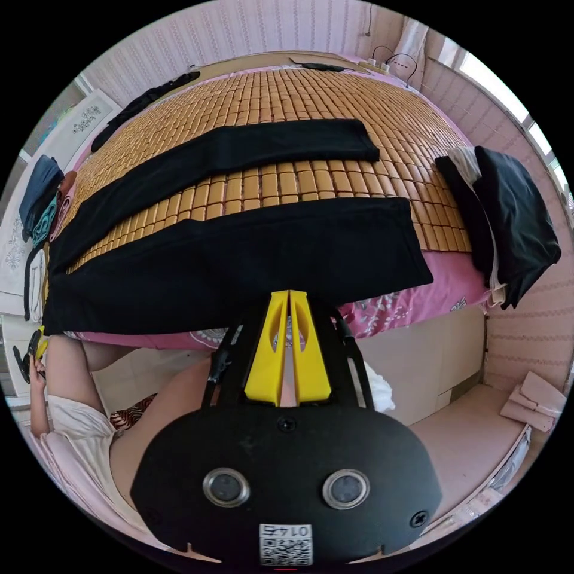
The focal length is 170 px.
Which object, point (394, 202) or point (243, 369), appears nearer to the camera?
point (243, 369)

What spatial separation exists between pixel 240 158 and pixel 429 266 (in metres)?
0.325

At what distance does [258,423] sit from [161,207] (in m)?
0.325

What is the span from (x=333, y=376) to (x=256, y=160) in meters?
0.278

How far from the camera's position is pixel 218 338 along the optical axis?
0.681ft

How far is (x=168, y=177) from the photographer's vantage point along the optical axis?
0.212m

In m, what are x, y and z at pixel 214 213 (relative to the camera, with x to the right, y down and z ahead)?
(-0.097, -0.111, 0.207)

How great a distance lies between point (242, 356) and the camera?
7.3cm

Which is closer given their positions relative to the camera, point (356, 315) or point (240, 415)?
point (240, 415)

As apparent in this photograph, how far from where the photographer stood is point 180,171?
0.211m

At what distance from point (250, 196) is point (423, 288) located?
272 millimetres

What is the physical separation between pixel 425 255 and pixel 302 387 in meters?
0.252

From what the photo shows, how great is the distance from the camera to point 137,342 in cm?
21.7

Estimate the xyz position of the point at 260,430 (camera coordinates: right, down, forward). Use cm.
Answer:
(-0.8, 4.3, 4.2)

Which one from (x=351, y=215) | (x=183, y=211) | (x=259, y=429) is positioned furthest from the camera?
(x=183, y=211)

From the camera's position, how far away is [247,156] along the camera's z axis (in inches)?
8.00

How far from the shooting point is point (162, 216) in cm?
21.5

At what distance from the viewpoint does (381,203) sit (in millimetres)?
176

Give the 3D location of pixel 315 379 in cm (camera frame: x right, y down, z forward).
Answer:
(1.3, 3.6, 6.4)

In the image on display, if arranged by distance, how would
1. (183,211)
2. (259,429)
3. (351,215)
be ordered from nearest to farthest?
(259,429) < (351,215) < (183,211)

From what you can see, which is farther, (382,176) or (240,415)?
(382,176)

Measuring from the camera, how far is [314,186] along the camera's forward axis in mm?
204

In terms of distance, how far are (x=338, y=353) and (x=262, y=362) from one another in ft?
0.116
